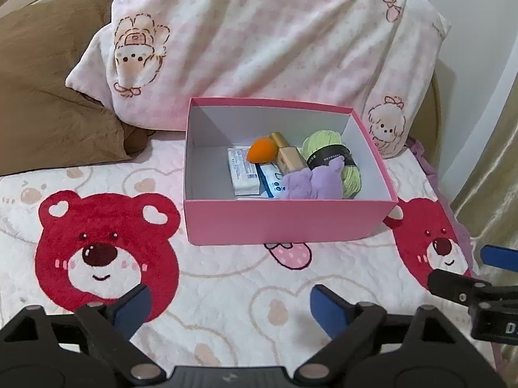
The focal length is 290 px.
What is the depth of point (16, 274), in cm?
34.1
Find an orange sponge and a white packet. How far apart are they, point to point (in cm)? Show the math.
Orange sponge: pixel (260, 150), depth ≈ 44.8 cm
White packet: pixel (241, 171), depth ≈ 45.2 cm
Gap across the image ≈ 4.7 cm
Depth gap = 45.2 − 44.8 = 0.4 cm
Straight-line distance = √(gap across the image² + depth gap²) = √(4.7² + 0.4²) = 4.7 cm
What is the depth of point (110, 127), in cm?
42.7
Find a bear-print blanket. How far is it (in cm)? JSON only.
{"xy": [101, 253], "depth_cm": 38.0}
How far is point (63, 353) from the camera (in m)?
0.060
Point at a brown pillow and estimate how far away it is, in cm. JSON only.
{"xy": [14, 107], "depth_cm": 38.4}
